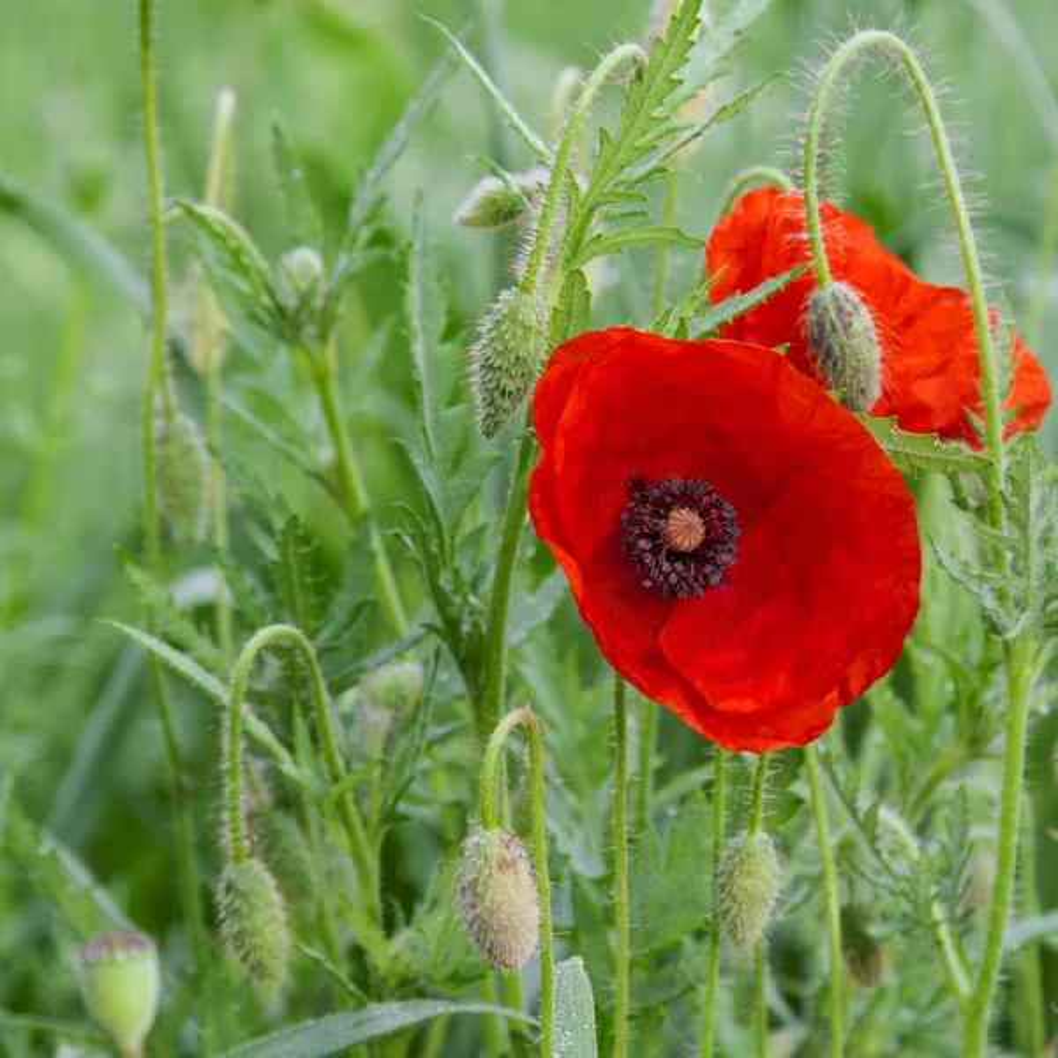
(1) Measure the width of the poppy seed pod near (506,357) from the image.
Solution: Approx. 1.0 cm.
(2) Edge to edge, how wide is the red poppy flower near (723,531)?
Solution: Approx. 6.9 cm.
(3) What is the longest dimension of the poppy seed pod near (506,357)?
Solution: Approx. 2.2 cm.
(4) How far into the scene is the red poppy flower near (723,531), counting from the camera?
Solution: Approx. 41.8 cm.
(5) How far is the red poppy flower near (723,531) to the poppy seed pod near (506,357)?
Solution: Approx. 6.6 cm.
